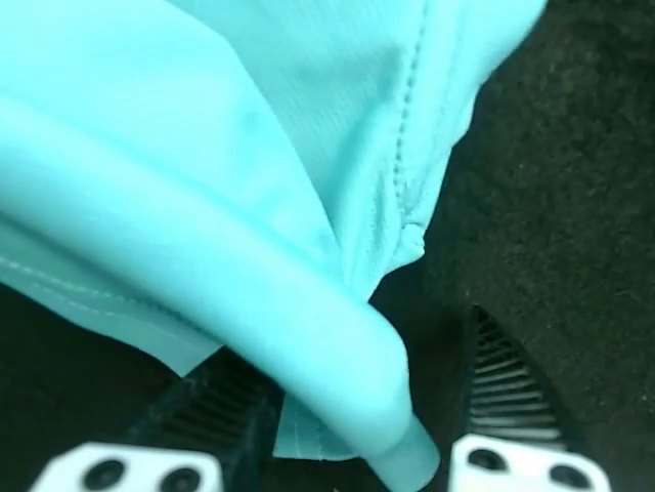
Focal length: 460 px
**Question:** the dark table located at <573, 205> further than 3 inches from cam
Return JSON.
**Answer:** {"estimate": true}

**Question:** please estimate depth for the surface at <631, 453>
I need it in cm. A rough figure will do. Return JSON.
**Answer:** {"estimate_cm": 15}

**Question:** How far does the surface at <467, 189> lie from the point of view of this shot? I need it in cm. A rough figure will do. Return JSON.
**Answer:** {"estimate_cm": 13}

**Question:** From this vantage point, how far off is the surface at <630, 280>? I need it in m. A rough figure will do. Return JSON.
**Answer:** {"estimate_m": 0.14}

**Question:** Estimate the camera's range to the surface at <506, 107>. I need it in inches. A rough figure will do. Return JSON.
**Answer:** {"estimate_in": 5}

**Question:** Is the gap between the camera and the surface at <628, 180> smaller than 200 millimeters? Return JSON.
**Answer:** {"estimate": true}

